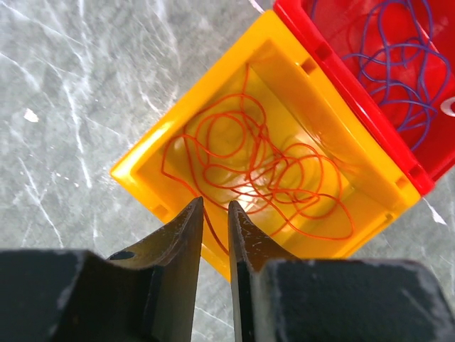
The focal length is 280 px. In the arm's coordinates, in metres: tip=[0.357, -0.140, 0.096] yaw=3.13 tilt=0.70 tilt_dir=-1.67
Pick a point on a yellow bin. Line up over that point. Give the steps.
Yellow bin: pixel (267, 65)
Spot straight below the gripper: (212, 176)
Offset right in the image ~ 0.034 m
Offset up in the image ~ 0.080 m
Image right, in the arm's axes = (cos(yaw), sin(yaw)) = (cos(3.13), sin(3.13)) = (-1.000, 0.012)
Image up, in the arm's axes = (-sin(yaw), cos(yaw)) = (-0.012, -1.000)
Move = offset right * image right + offset up * image up = 0.034 * (-1.000, 0.012) + 0.080 * (-0.012, -1.000) = (-0.035, -0.080) m
Target = tip + move = (0.357, -0.140) + (-0.035, -0.080) = (0.322, -0.220) m
Length of the move = sqrt((-0.035)**2 + (-0.080)**2) = 0.087 m
Lined up before moving (within 0.02 m)? 0.087 >= 0.02, so no
